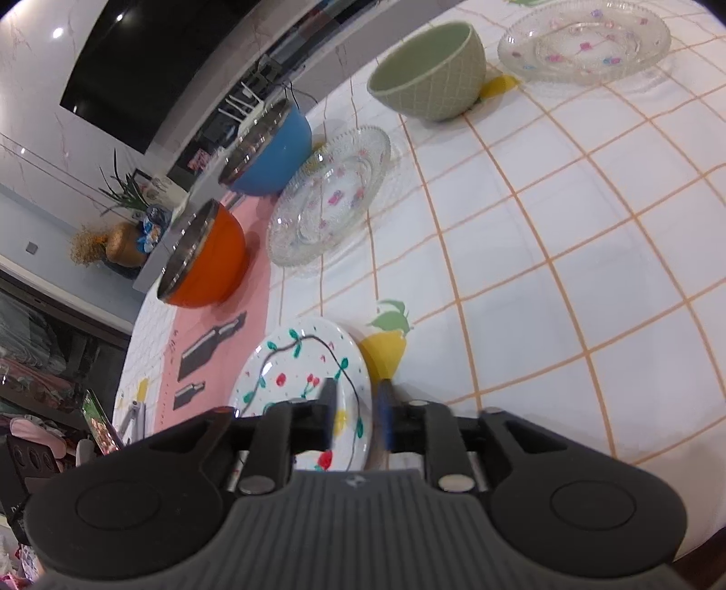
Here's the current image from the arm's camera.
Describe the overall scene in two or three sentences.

Black gripper jaws are at the bottom of the view, over a table covered with a white cloth marked by thin brown lines. Orange, blue and pale green bowls sit on it along with several decorated plates. The background is a room with a dark screen, a plant and some clutter.

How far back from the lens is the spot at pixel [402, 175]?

About 24.7 cm.

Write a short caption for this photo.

Colorful bowls and plates on a table

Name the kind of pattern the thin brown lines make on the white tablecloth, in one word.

Checked

